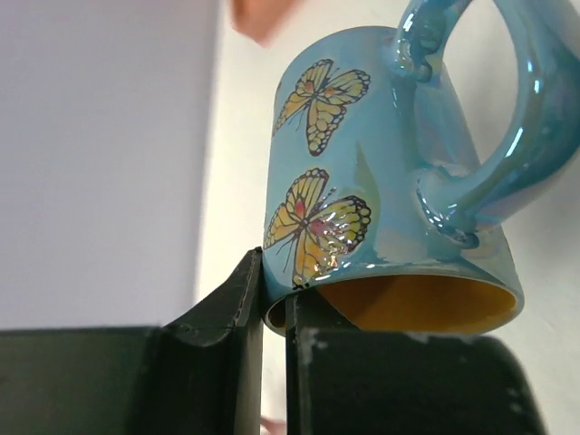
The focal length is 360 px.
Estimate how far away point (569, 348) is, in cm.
21.4
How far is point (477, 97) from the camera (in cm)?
25.0
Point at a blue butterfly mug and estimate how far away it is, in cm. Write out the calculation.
Location: (385, 207)
Edges: (269, 167), (565, 167)
Apparent span = 565 − 269 = 296 px
Real span ≈ 8.8 cm
Depth = focal length × real span / apparent span = 360 × 8.8 / 296 = 10.7 cm
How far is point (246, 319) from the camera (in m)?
0.082
